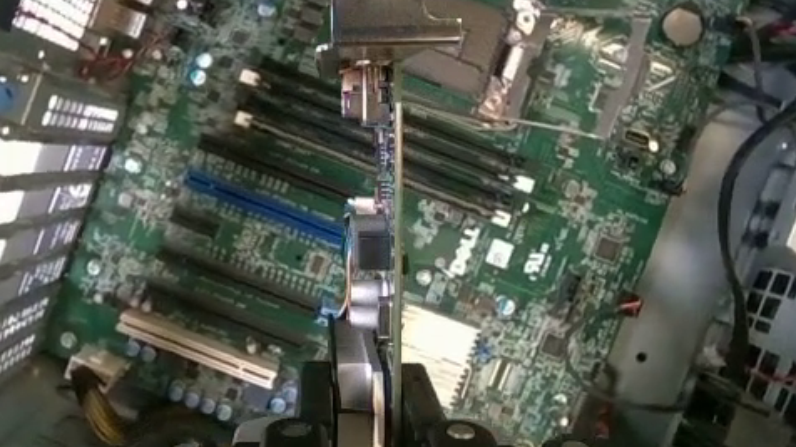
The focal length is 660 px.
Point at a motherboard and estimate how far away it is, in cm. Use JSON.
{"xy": [502, 181], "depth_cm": 33.7}
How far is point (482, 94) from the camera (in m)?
0.340
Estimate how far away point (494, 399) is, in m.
0.346
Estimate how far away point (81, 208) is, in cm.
33.6
